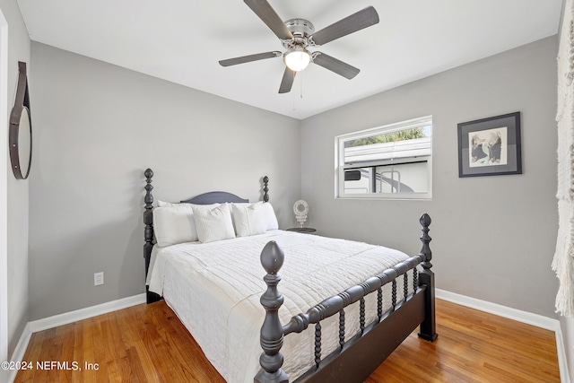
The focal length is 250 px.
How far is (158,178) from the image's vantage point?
9.32ft

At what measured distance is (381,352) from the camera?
1508 millimetres

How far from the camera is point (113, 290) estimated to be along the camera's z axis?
2.54 meters

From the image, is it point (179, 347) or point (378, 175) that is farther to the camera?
point (378, 175)

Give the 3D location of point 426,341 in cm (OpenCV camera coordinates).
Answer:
(112, 120, 197)

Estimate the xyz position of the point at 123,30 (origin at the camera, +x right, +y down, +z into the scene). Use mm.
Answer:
(-1353, -1335, 2033)

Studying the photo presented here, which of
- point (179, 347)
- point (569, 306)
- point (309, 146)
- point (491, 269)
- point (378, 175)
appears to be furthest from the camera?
point (309, 146)

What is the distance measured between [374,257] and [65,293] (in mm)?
2793

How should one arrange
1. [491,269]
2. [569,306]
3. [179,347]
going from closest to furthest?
1. [569,306]
2. [179,347]
3. [491,269]

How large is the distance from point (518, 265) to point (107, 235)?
157 inches

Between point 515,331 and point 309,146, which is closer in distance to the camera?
point 515,331

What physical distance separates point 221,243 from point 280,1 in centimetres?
213

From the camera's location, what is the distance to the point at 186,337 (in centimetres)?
203

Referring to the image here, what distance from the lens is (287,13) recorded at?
1828mm

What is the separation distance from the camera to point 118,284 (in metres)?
2.57

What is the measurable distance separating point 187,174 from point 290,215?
1880 millimetres

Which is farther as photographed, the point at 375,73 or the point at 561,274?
the point at 375,73

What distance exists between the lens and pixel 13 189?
1.61 metres

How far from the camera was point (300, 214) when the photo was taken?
4.06 meters

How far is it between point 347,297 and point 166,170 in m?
2.51

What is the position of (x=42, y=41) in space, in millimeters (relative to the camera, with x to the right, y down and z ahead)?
(-2172, -1331, 2186)

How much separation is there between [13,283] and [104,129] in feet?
4.98

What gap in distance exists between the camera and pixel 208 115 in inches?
129
